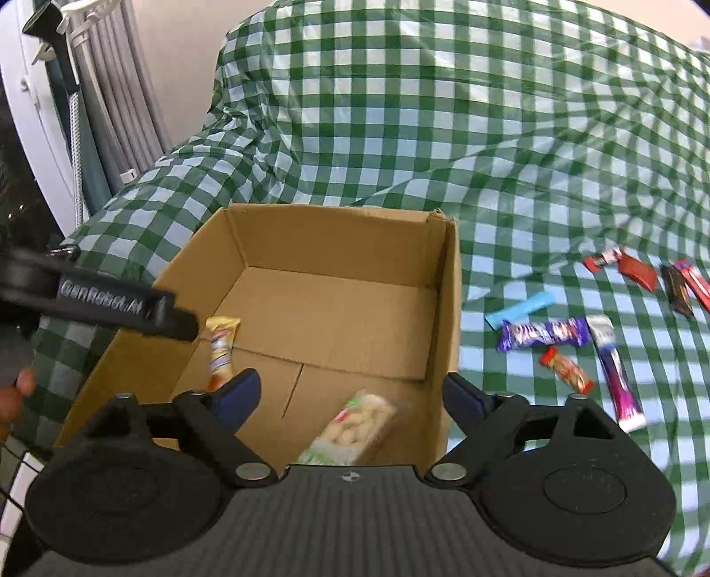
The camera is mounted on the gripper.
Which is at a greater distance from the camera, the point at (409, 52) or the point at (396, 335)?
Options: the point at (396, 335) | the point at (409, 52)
the point at (409, 52)
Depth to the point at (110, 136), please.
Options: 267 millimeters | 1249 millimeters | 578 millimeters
578 millimeters
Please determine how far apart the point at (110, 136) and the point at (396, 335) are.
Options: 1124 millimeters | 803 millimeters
803 millimeters
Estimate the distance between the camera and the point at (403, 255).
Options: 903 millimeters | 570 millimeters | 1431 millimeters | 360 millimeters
360 millimeters
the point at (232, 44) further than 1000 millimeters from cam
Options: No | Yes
No
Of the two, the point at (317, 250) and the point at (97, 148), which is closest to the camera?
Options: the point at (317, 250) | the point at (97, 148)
the point at (317, 250)
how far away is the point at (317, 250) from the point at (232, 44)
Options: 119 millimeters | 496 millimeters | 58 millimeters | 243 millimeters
496 millimeters
